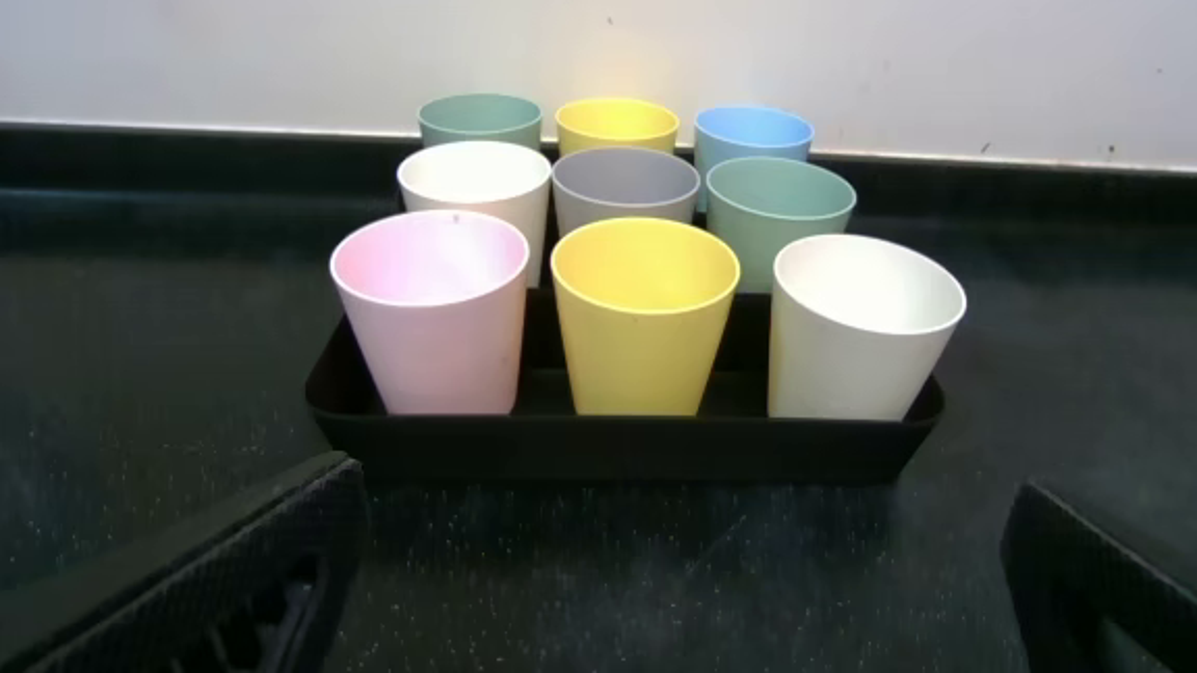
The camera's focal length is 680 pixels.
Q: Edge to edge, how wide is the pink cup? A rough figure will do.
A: 7 centimeters
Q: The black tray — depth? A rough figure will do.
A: 27 centimeters
